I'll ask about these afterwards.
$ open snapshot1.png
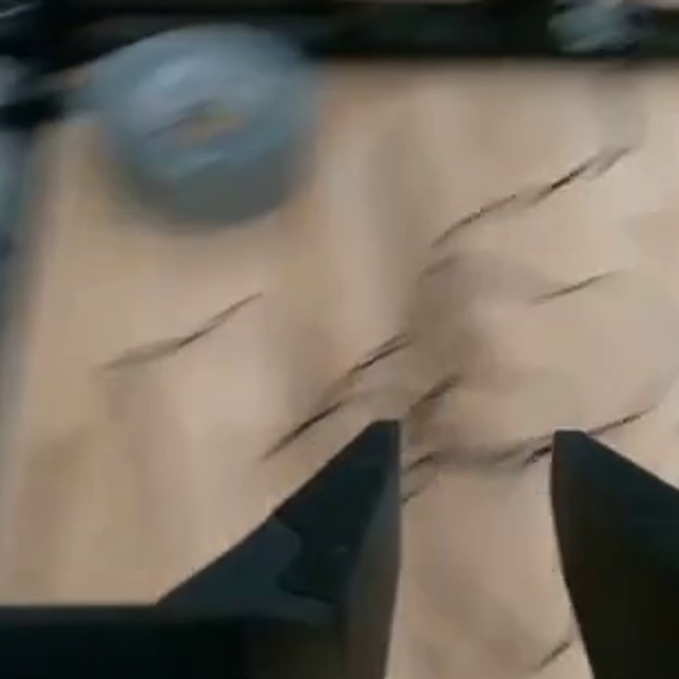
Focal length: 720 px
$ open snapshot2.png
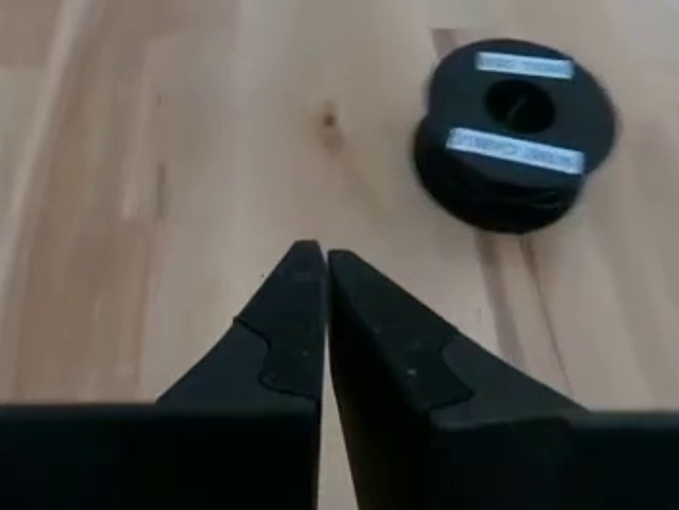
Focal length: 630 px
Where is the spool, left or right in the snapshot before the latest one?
Left

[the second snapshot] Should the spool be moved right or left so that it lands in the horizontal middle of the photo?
Left

